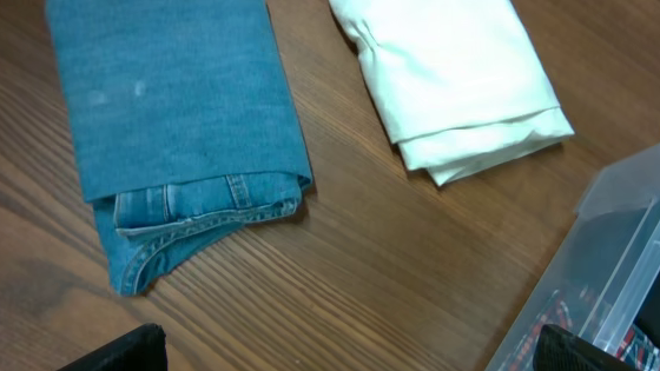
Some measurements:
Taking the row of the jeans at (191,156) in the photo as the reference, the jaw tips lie below it.
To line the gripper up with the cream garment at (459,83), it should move 97 millimetres right and 21 millimetres up.
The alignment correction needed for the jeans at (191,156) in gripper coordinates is 125 millimetres left and 21 millimetres down.
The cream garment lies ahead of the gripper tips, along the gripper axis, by 295 millimetres.
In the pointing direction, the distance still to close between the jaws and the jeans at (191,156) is 212 millimetres.
